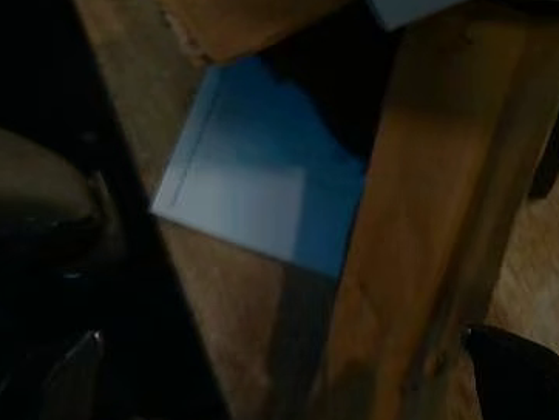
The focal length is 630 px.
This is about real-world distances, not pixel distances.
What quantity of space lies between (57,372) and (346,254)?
3.68 inches

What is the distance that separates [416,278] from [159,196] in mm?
75

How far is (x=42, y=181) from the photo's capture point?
489 millimetres

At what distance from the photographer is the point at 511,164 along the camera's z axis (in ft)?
0.531

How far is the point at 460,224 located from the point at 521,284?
0.023 m

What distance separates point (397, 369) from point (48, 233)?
1.544ft

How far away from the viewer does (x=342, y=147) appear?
179 millimetres

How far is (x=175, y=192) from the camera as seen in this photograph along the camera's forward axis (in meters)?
0.181

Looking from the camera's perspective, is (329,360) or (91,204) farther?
(91,204)

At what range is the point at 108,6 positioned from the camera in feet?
0.666

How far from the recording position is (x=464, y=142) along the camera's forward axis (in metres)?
0.162

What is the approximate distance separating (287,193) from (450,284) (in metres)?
0.051

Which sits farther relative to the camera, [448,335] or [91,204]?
[91,204]

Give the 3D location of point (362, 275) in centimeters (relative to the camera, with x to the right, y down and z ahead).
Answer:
(2.0, 1.6, 15.6)

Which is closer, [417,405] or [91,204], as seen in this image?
[417,405]

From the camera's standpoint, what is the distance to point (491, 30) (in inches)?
6.59

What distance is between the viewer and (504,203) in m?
0.159

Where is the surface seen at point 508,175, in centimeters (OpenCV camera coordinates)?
(5.7, -0.8, 16.1)

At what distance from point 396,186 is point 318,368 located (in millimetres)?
50

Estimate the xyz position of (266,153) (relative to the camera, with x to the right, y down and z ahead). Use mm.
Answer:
(-4, -16, 182)

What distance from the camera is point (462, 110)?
16.4 cm
